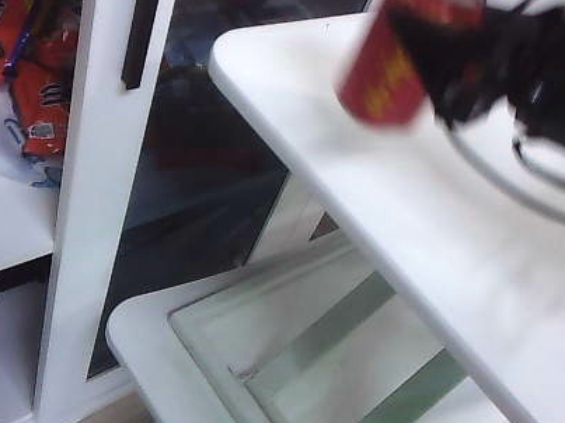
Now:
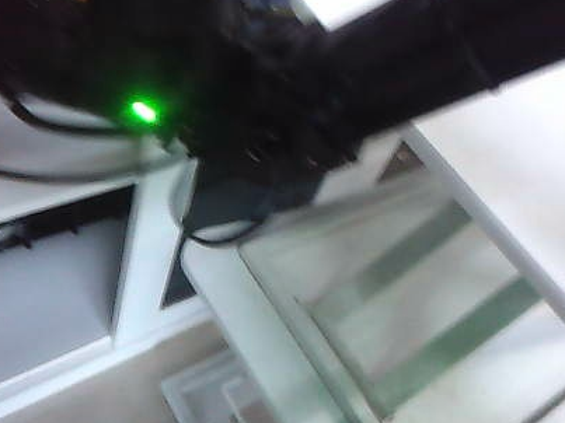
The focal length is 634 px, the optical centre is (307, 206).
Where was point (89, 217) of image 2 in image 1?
[9, 282]
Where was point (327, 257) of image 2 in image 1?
[264, 320]
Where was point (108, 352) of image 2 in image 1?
out of view
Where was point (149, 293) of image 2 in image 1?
[71, 365]
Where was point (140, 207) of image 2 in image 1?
[60, 274]
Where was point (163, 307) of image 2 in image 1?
[86, 380]
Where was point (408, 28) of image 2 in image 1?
moved
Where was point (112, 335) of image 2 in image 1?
[35, 411]
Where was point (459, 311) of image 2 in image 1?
[402, 372]
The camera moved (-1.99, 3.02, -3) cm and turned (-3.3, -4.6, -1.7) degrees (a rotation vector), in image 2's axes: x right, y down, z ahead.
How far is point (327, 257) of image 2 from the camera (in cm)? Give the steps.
Match in image 1: (264, 320)
Lens distortion: small
Without the rotation = (264, 320) rotated by (3.3, 4.6, 1.7) degrees = (312, 282)
Shift in y = 282 - 257 = 25 px
Pixels from centre = 282 - 206 = 76 px
Depth = (focal length * move down - pixels from centre * move ahead) / shift = (634 * 3.02 - 76 * (-3)) / 25 = (1914.68 - (-228)) / 25 = 2142.68 / 25 = 85.7 cm
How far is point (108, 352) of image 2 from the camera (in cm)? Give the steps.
Match in image 1: out of view, so can't triangulate
Estimated depth ~ 102.6 cm
